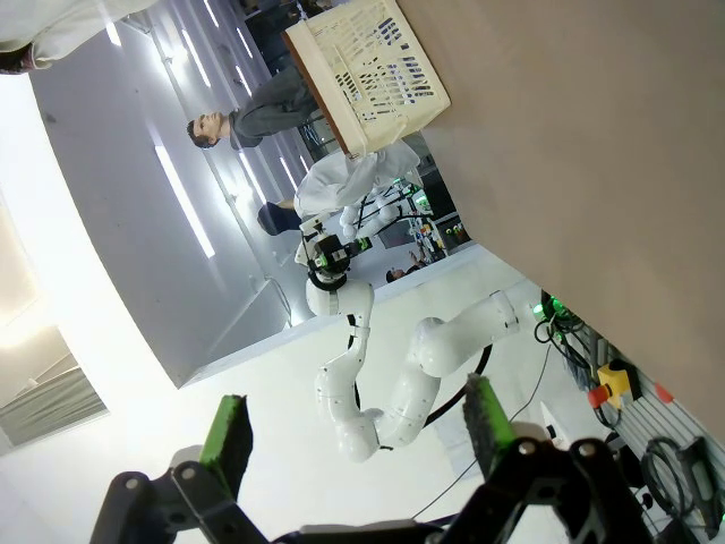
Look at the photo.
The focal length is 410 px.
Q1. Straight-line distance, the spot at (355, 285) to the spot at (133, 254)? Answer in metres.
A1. 1.860 m.

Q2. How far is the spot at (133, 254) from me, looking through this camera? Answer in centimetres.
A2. 225.0 cm.

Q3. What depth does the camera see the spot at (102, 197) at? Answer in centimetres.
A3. 211.8 cm.

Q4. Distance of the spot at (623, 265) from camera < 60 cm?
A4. Yes.

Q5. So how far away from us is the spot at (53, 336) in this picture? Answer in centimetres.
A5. 213.6 cm.

